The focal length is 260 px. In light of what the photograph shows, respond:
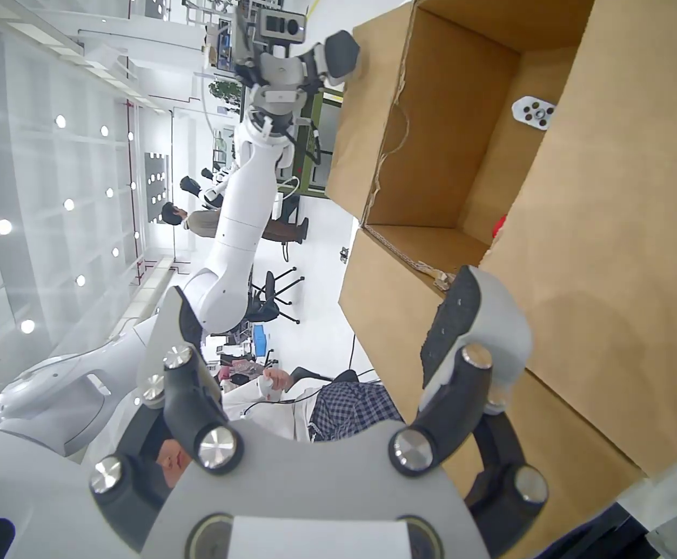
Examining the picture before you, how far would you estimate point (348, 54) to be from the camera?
284 millimetres

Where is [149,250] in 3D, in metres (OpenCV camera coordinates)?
(-4.484, -0.682, 5.719)

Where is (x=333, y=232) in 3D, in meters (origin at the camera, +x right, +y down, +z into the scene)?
(-0.069, -0.448, 2.408)

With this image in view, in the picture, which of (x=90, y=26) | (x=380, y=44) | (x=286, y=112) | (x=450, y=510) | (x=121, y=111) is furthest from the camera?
(x=121, y=111)

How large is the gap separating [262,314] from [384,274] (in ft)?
10.391

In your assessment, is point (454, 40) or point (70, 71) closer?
point (454, 40)

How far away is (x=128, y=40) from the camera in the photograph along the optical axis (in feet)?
12.290

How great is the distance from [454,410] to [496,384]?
0.026 metres

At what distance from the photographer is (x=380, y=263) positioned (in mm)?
289

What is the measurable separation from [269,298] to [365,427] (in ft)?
8.791

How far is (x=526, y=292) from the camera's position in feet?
0.477

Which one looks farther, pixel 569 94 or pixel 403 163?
pixel 403 163

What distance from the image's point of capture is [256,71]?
0.909 ft

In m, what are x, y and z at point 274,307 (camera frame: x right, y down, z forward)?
(-0.829, 0.348, 3.229)

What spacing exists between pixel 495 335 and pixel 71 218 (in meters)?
6.366

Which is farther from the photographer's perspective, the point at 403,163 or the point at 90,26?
the point at 90,26

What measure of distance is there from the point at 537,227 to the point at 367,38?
0.317 metres

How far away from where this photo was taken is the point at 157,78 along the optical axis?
469.5 cm

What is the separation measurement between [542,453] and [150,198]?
7.025 meters

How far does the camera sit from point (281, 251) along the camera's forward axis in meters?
3.869

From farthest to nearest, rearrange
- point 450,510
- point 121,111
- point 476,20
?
point 121,111
point 476,20
point 450,510

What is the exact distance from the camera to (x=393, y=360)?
0.265m

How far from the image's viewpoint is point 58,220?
12.499ft
